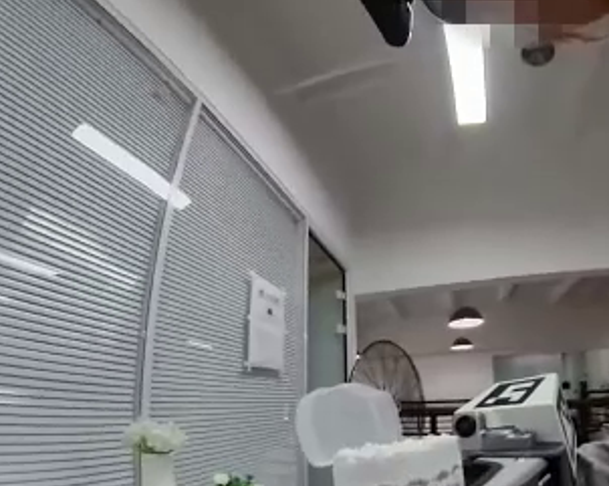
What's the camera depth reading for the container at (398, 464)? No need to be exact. About 0.1m.
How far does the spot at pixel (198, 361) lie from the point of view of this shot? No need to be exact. About 1.1m.
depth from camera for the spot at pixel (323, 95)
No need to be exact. About 2.7m.
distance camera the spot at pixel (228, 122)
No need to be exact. About 1.6m.
